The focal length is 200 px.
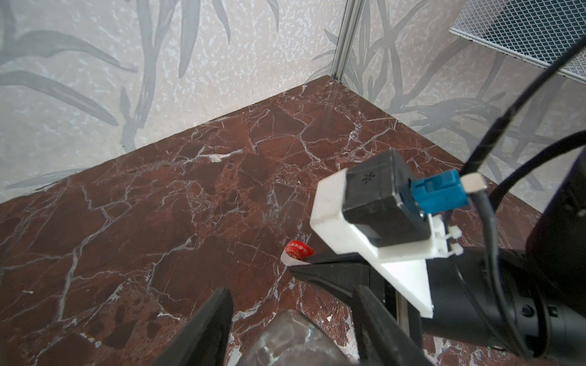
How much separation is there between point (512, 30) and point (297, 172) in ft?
1.285

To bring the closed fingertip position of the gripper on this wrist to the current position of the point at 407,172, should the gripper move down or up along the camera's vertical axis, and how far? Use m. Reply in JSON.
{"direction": "up", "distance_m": 0.055}

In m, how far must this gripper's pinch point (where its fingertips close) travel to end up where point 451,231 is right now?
0.087

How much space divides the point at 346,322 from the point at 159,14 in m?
0.499

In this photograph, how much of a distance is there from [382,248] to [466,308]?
7.2 cm

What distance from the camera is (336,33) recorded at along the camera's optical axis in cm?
59.6

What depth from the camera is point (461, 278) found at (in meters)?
0.122

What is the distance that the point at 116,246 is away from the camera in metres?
0.285

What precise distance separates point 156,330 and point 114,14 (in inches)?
15.49

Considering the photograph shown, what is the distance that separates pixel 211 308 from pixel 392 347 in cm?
6.2

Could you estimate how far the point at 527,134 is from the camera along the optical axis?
434 millimetres

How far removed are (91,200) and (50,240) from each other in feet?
0.212

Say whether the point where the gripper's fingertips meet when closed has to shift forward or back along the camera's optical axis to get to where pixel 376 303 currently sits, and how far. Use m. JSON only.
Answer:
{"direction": "back", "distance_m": 0.017}

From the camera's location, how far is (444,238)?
10.6 centimetres

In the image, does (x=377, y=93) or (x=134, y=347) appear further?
(x=377, y=93)

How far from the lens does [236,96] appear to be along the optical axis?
0.495 m

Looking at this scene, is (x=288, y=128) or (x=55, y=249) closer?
(x=55, y=249)

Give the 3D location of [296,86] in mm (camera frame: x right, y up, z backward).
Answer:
(14, 270, -617)

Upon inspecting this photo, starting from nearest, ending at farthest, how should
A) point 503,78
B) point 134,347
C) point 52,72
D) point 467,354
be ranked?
point 134,347 → point 467,354 → point 52,72 → point 503,78

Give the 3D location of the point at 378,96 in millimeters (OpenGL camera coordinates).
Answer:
(269, 249, -639)

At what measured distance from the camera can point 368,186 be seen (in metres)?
0.088

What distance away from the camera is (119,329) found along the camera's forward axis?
9.18 inches

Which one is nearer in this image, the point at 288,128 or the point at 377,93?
the point at 288,128

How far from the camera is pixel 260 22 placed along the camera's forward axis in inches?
17.04

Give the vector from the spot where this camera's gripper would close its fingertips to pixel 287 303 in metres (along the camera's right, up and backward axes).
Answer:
(-0.006, -0.098, -0.172)

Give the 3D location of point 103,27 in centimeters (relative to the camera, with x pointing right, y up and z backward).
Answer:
(-26.3, 20.2, -28.7)

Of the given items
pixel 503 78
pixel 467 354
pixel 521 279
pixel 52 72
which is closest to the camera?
pixel 521 279
